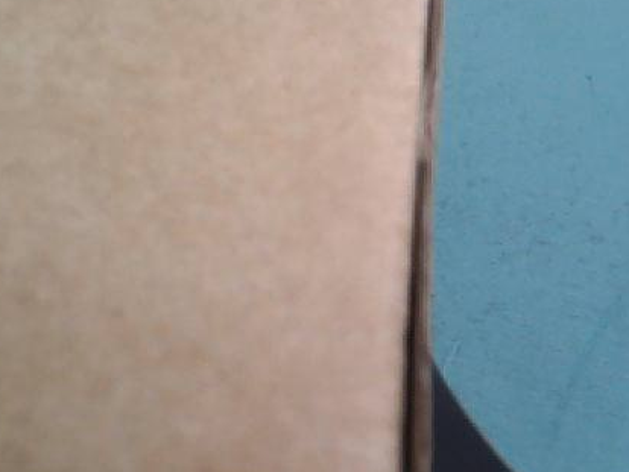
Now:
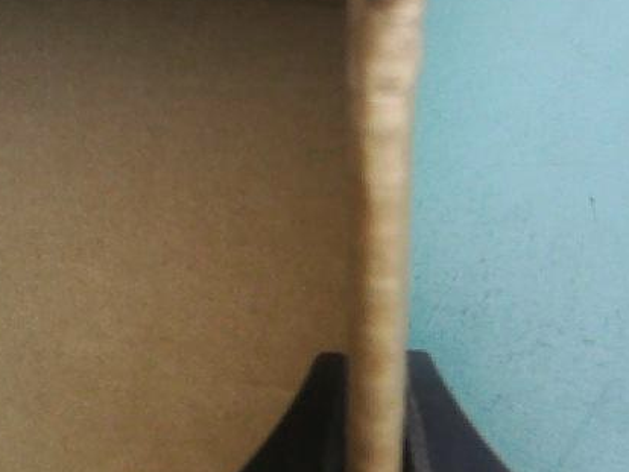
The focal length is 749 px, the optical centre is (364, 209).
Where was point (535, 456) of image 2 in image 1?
[541, 376]
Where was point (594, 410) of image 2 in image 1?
[609, 319]
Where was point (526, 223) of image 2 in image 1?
[514, 102]
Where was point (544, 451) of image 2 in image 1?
[552, 370]
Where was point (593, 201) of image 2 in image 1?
[591, 79]
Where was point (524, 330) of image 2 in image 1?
[519, 225]
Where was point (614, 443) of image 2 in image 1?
out of view
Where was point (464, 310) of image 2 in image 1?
[443, 201]
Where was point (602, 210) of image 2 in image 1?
[602, 90]
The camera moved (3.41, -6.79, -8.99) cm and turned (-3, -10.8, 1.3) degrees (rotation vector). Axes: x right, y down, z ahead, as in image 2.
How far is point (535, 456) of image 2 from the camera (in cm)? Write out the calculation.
Same point in image 1: (541, 376)
Lens distortion: small
Without the rotation = (541, 376) rotated by (3, 10.8, -1.3) degrees = (700, 339)
Shift in x = 700 - 535 = 165 px
Pixels from centre = 700 - 364 = 336 px
Depth = (focal length · move right - pixels from centre · move ahead) / shift = (749 · 3.41 - 336 · (-8.99)) / 165 = (2554.09 - (-3020.64)) / 165 = 5574.73 / 165 = 33.8 cm
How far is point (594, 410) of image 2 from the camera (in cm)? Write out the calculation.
Same point in image 1: (609, 319)
Lens distortion: small
Without the rotation = (609, 319) rotated by (3, 10.8, -1.3) degrees = (778, 279)
Shift in x = 778 - 594 = 184 px
Pixels from centre = 778 - 364 = 414 px
Depth = (focal length · move right - pixels from centre · move ahead) / shift = (749 · 3.41 - 414 · (-8.99)) / 184 = (2554.09 - (-3721.86)) / 184 = 6275.95 / 184 = 34.1 cm
